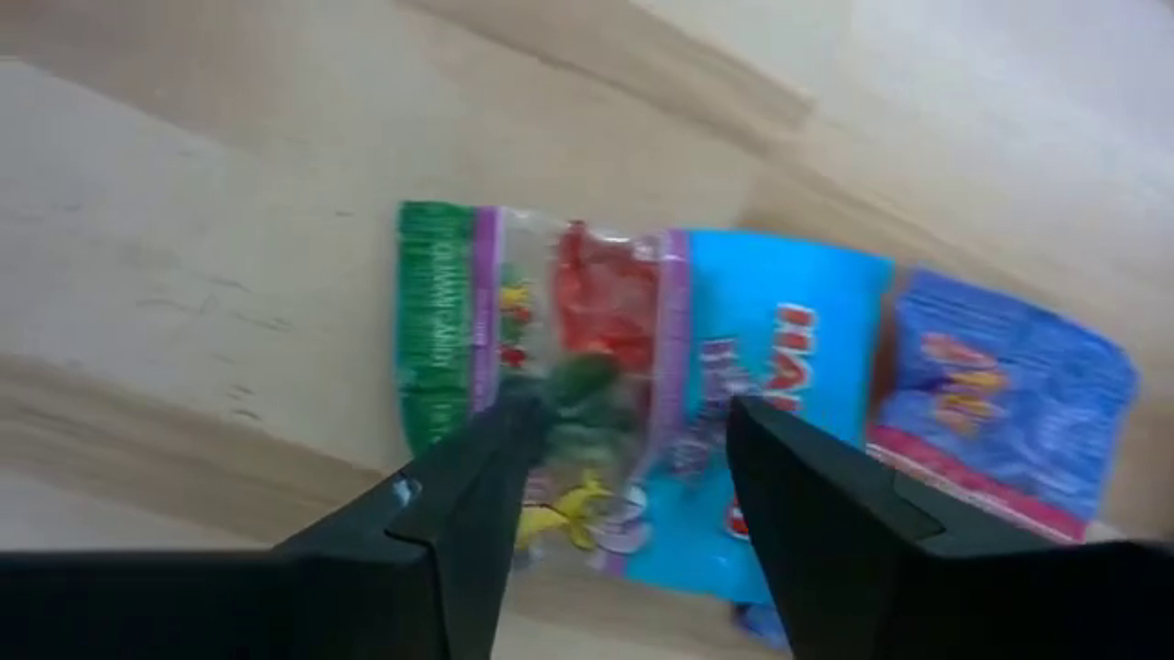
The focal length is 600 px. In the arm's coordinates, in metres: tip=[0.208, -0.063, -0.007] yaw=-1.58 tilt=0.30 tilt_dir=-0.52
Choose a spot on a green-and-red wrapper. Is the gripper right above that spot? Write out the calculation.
Green-and-red wrapper: at (549, 374)
Spot straight below the gripper: (639, 426)
Error right in the picture ≈ -0.017 m
Error up in the picture ≈ 0.010 m
Picture right, in the arm's axes = (cos(yaw), sin(yaw)) = (cos(-1.58), sin(-1.58)) = (-0.009, -1.000)
Picture up, in the arm's axes = (-sin(yaw), cos(yaw)) = (1.000, -0.009)
Move = error right × picture right + error up × picture up = -0.017 × (-0.009, -1.000) + 0.010 × (1.000, -0.009) = (0.010, 0.017) m
New position = tip + move = (0.208, -0.063) + (0.010, 0.017) = (0.218, -0.046) m
Distance to move = √(0.010² + 0.017²) = 0.01972 m
Lined up (within 0.02 m)? 0.01972 < 0.02, so yes
